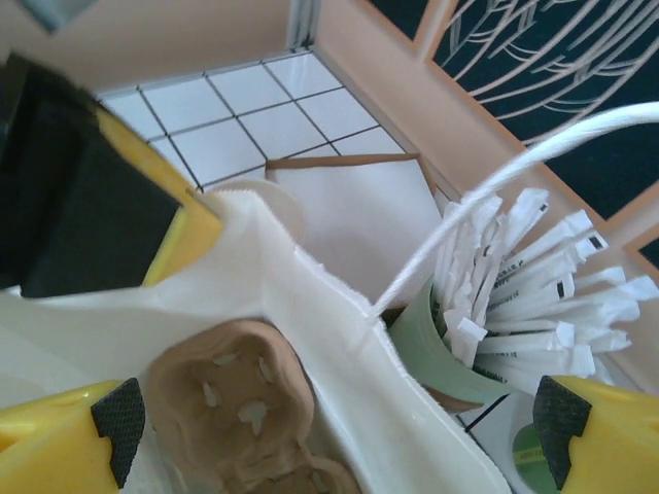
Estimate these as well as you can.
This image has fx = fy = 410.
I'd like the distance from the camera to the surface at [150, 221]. 5.4 inches
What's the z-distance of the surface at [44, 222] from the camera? 4.9 inches
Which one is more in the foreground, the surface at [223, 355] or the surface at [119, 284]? The surface at [119, 284]
